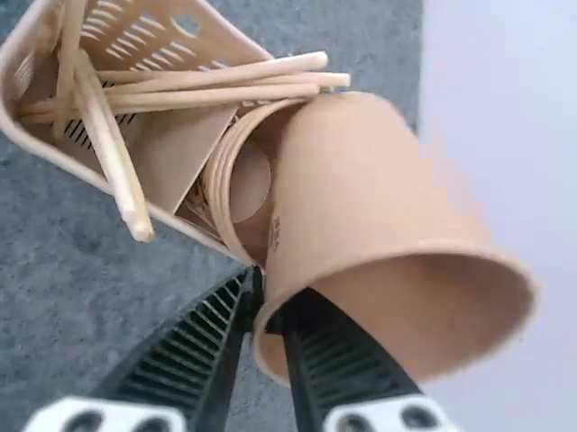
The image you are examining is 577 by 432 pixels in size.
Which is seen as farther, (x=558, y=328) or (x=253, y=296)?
(x=558, y=328)

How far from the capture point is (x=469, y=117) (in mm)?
419

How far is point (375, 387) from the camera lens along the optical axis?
85 mm

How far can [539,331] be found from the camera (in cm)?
38.7

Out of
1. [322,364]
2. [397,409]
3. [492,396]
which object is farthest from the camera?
[492,396]

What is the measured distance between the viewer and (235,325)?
10.9 cm

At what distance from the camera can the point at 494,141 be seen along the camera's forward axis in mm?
402

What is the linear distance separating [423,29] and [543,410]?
409 millimetres

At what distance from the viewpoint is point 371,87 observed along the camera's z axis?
0.414 m

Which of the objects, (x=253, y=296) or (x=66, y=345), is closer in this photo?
(x=253, y=296)

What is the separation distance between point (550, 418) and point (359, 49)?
40.6 cm

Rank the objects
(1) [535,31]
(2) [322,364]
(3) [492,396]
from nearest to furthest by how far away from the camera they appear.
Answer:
(2) [322,364]
(1) [535,31]
(3) [492,396]

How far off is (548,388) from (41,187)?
0.460m

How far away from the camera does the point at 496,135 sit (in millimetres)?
399

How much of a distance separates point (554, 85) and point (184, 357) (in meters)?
0.388

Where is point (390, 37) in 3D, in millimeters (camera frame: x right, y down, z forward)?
(97, -185, 418)

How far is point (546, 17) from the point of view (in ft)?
1.157

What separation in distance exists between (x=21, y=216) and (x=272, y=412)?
0.922 ft

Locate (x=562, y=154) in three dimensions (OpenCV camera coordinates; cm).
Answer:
(23.1, -5.5, 35.5)

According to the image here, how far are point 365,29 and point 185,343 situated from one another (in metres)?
0.384

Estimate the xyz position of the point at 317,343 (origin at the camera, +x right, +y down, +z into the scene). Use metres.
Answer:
(0.005, 0.031, 0.101)

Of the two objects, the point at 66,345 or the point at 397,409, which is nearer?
the point at 397,409

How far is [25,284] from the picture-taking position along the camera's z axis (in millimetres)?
262
